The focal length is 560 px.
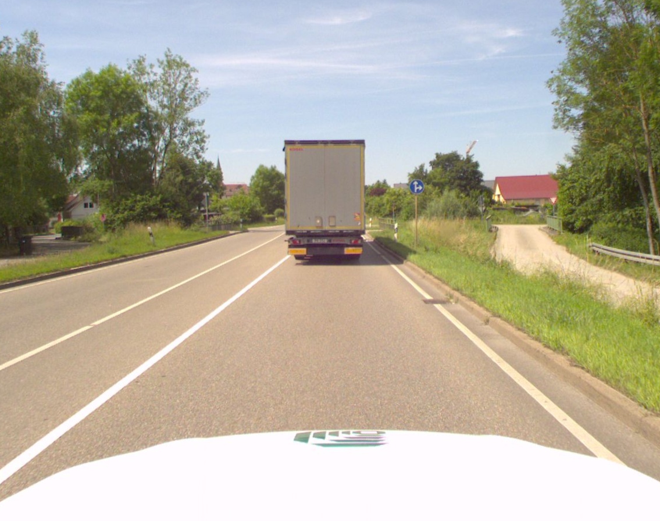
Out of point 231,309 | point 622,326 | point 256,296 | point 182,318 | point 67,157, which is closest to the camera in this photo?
point 622,326

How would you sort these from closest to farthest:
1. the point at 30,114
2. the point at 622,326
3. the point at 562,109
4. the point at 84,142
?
the point at 622,326 → the point at 562,109 → the point at 30,114 → the point at 84,142

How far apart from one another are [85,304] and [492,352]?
743 cm

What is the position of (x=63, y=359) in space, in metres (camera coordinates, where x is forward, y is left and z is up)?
(6.28, 2.92, -1.05)

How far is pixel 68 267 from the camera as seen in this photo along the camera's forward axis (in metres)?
17.0

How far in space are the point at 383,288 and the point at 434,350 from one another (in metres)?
5.48

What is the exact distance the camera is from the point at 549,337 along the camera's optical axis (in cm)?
609

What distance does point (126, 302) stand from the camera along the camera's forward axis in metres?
10.6

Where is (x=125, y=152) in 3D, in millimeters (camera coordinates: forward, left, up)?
(43438, 15956, 8395)

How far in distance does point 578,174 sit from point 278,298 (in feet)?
103

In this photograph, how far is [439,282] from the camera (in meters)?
12.0

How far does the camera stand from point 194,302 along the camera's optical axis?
10485mm

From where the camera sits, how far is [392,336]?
24.0 ft

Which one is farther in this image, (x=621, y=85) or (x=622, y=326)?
(x=621, y=85)

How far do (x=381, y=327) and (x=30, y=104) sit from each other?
30.9 meters

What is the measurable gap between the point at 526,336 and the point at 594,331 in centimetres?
74

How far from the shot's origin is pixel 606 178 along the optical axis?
1253 inches

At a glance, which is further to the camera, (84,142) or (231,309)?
(84,142)

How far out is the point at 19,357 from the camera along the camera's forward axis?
6374 millimetres

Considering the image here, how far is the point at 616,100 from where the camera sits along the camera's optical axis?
2260 cm

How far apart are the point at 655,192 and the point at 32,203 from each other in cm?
3373

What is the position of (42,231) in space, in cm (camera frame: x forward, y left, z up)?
(6667, 3397, 346)

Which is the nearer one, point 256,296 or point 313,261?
point 256,296
